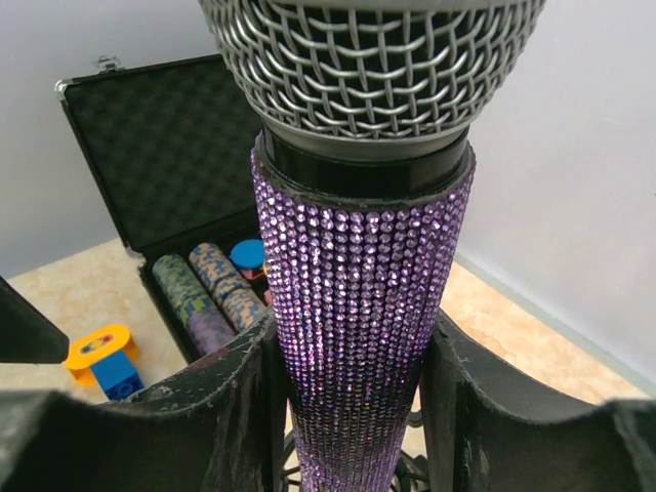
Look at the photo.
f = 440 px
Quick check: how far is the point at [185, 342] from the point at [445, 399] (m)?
0.417 m

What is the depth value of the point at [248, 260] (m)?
0.569 m

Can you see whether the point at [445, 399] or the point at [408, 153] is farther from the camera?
the point at [445, 399]

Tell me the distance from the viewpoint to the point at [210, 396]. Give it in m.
0.074 m

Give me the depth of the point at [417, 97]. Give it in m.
0.057 m

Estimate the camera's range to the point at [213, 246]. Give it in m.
0.564 m

